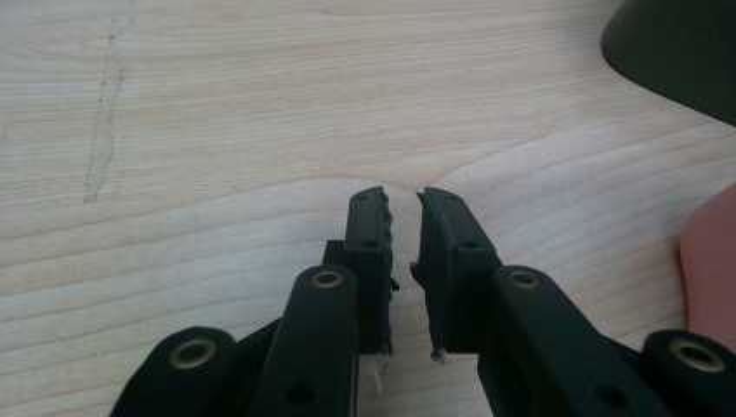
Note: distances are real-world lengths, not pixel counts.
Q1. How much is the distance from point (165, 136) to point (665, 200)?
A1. Looks like 7.6 in.

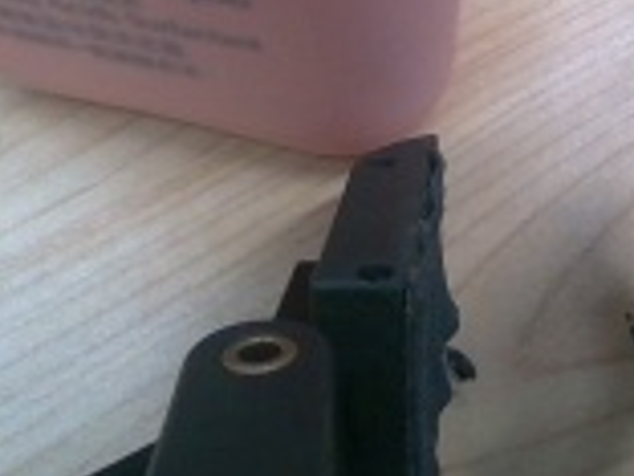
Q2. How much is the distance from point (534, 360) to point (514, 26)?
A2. Looks like 2.0 in.

